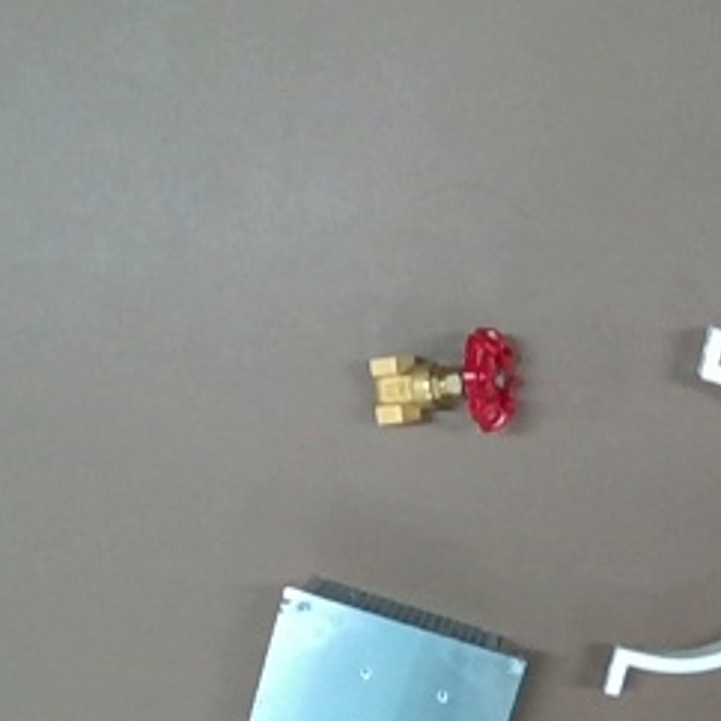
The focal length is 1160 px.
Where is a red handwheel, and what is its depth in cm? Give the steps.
Pixel: (493, 382)
Edge pixels: (490, 329), (490, 430)
Size in pixels = 430 - 329 = 101 px
Actual size: about 5.0 cm
Distance = focal length * actual size / size in pixels = 1160 * 5.0 / 101 = 57.4 cm
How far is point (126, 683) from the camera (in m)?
0.645
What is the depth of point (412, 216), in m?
0.596
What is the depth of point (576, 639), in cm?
63.2
